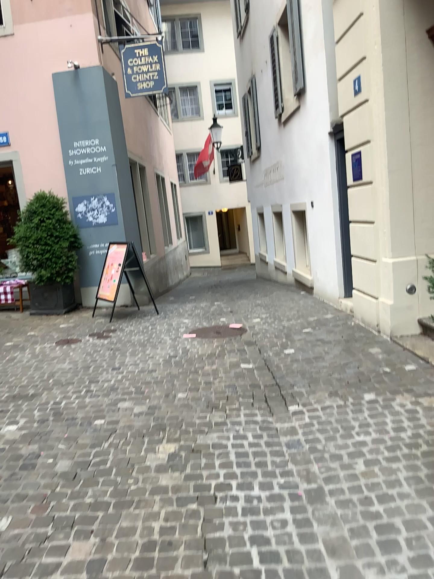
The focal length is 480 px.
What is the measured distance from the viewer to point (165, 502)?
2447mm

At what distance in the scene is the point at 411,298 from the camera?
4434 millimetres

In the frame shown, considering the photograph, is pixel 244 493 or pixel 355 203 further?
pixel 355 203

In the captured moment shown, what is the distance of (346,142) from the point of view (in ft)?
16.1

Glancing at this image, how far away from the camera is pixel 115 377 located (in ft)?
14.1

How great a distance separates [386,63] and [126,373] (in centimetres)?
358

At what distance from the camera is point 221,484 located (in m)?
2.58

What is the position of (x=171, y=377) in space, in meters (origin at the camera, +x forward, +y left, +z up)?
(4.23, 0.39, -0.83)

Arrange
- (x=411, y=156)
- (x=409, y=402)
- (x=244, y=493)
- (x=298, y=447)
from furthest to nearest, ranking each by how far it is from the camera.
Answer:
(x=411, y=156), (x=409, y=402), (x=298, y=447), (x=244, y=493)

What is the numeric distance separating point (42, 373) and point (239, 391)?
1924mm

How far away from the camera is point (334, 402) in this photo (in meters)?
3.45

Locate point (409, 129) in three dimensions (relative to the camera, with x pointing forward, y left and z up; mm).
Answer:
(4258, -1708, 1363)

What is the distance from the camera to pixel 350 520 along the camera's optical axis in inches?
88.0

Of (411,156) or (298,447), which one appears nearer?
(298,447)

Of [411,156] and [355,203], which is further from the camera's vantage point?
[355,203]

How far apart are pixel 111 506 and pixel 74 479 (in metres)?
0.37

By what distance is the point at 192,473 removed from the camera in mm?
2701

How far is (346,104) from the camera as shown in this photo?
4.80m

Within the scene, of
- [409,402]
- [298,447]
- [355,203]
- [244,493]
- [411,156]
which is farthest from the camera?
[355,203]

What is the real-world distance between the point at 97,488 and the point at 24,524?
39 cm

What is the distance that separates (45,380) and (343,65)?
4134 mm

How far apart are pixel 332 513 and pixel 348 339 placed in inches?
105

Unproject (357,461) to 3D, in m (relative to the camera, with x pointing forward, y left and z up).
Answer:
(2.69, -0.79, -1.00)
